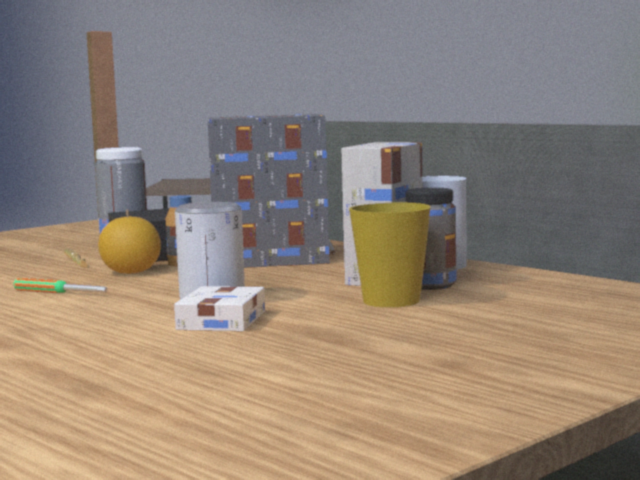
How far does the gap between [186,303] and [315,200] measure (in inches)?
14.88

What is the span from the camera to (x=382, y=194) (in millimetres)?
1183

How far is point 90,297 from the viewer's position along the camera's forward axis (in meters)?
1.196

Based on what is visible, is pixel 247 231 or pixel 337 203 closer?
pixel 247 231

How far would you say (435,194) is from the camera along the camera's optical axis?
1.160 meters

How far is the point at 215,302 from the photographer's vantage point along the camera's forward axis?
1018 millimetres

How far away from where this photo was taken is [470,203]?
173.3cm

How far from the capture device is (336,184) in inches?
77.79

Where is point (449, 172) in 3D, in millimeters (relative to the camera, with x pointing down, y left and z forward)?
(-117, -224, 1759)

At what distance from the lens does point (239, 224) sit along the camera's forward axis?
1128mm

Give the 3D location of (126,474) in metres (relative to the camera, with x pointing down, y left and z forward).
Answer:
(0.149, 0.123, 0.647)

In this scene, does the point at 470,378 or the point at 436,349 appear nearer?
the point at 470,378

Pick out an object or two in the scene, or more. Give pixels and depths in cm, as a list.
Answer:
- box (220,308): 101.0 cm
- screwdriver (52,286): 121.9 cm

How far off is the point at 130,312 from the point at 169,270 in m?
0.248

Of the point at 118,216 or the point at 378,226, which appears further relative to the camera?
the point at 118,216

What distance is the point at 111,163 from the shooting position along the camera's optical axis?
153.2 cm

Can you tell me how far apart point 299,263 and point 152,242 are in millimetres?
197

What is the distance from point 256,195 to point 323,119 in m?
0.134
